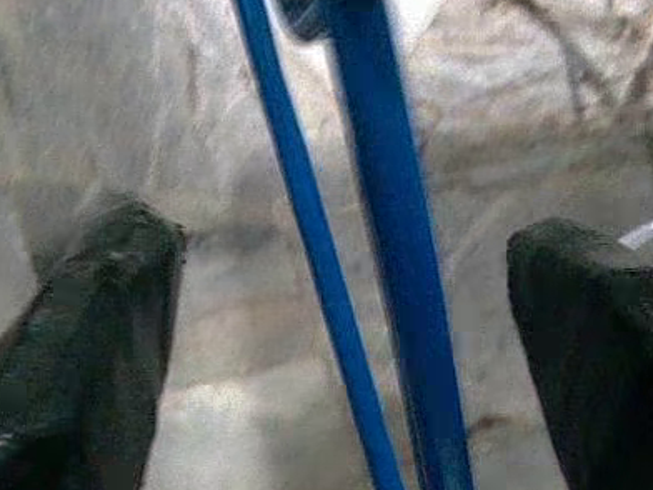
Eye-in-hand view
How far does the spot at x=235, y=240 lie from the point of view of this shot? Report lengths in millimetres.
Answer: 709
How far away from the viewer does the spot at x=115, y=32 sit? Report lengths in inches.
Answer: 26.4
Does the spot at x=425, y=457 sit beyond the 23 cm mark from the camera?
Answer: No.
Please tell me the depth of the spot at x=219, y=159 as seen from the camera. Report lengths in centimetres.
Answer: 70.5
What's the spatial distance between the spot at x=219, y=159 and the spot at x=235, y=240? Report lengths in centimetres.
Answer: 8.7
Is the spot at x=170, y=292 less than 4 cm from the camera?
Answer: No.
